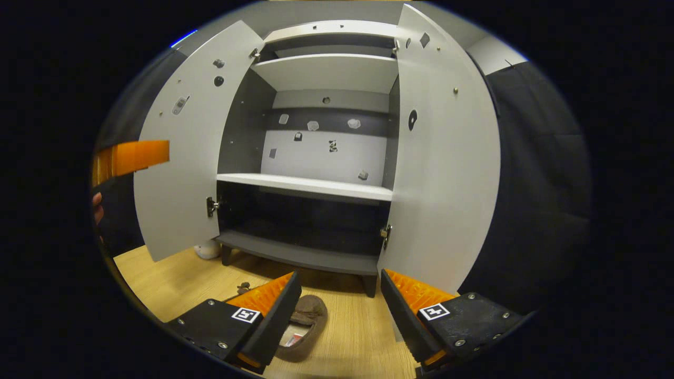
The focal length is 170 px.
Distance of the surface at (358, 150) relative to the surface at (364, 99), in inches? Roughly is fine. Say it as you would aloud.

ten inches

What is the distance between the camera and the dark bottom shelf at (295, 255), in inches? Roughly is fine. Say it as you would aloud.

sixteen inches

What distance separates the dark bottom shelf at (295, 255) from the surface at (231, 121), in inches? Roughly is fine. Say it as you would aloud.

twenty inches

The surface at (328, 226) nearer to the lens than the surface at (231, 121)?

no

